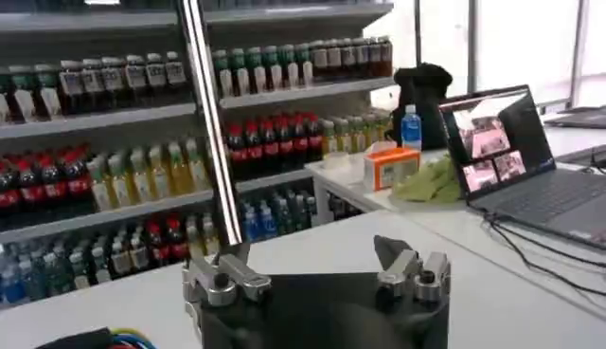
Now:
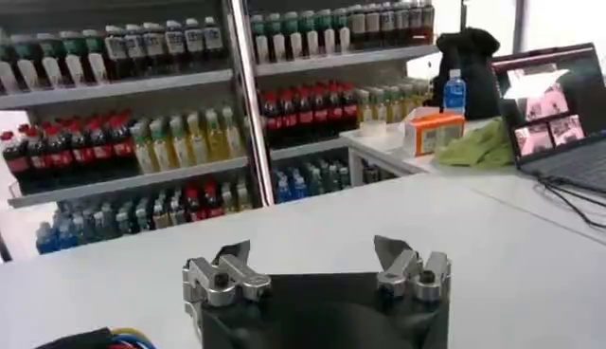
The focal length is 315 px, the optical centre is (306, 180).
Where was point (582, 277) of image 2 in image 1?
[518, 325]
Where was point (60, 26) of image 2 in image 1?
[10, 60]
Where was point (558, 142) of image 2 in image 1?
[502, 178]
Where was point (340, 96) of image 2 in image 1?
[305, 127]
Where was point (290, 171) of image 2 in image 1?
[256, 202]
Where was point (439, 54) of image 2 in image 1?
[398, 87]
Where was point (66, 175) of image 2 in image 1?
[13, 216]
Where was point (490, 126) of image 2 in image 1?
[442, 163]
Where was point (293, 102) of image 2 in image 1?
[258, 134]
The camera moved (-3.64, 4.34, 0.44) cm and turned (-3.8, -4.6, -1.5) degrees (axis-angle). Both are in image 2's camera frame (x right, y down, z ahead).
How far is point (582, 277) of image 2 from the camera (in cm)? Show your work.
Same point in image 1: (518, 325)
Lens distortion: small
Corrected for the turn = (518, 325) rotated by (3.8, 4.6, 1.5) degrees = (546, 314)
Shift in y = 314 - 277 = 37 px
Pixels from centre = 314 - 180 = 134 px
Depth = (focal length * move down - pixels from centre * move ahead) / shift = (315 * 4.34 - 134 * 0.44) / 37 = (1367.1 - 58.96) / 37 = 1308.14 / 37 = 35.4 cm
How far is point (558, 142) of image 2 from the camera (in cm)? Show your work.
Same point in image 1: (502, 178)
Lens distortion: small
Corrected for the turn = (502, 178) rotated by (3.8, 4.6, 1.5) degrees = (540, 162)
Shift in y = 162 - 142 = 20 px
Pixels from centre = 162 - 180 = -18 px
Depth = (focal length * move down - pixels from centre * move ahead) / shift = (315 * 4.34 - (-18) * 0.44) / 20 = (1367.1 - (-7.92)) / 20 = 1375.02 / 20 = 68.8 cm
